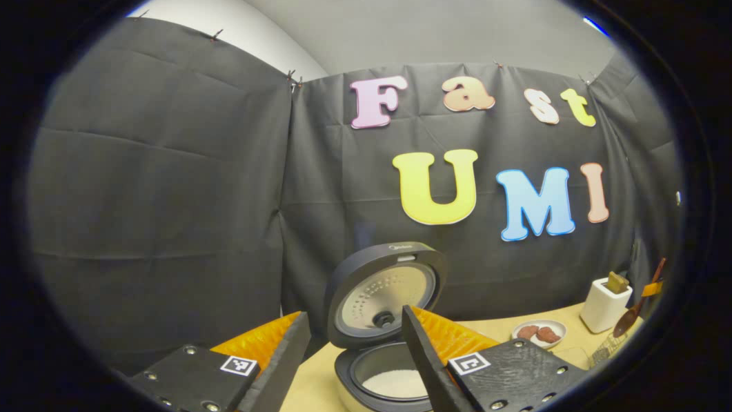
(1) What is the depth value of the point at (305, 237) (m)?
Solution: 1.023 meters
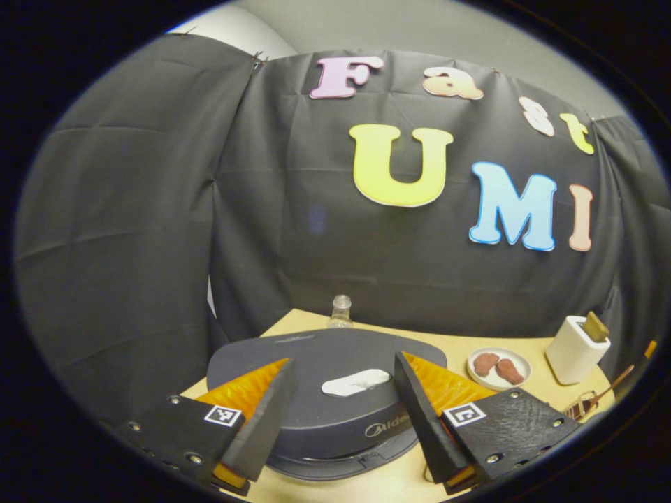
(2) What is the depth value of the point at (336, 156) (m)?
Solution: 0.743 meters
